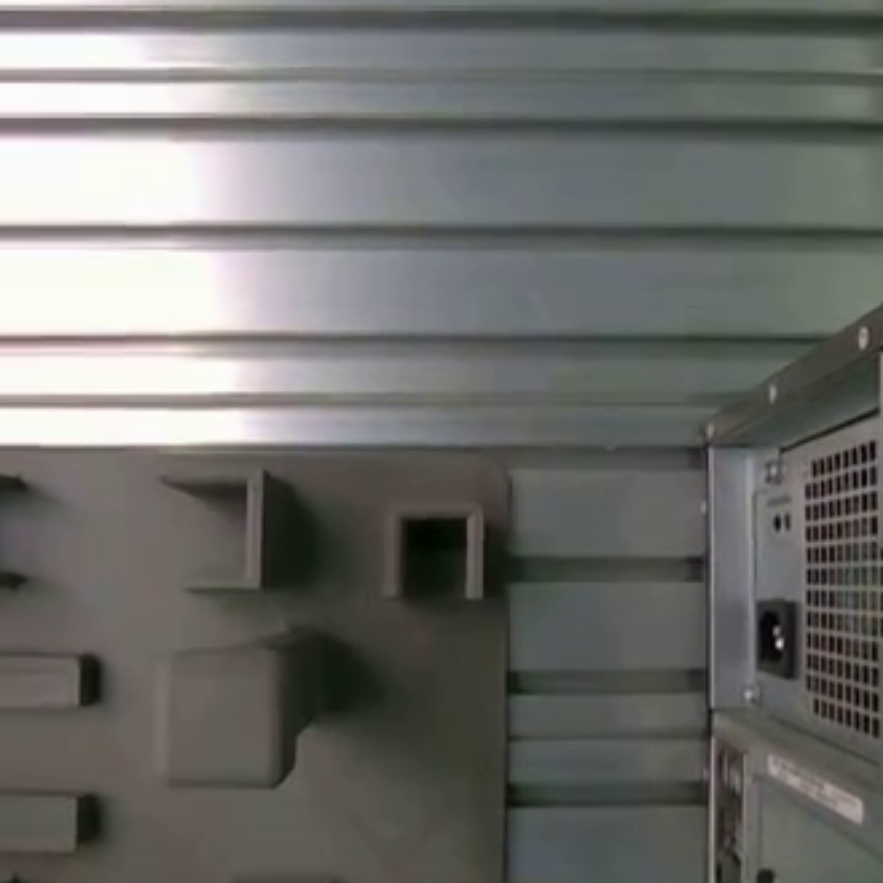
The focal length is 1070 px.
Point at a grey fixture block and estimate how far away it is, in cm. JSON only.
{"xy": [234, 715], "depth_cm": 23.0}
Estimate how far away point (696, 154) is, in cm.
38.3
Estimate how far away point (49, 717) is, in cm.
36.7
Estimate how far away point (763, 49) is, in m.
0.385
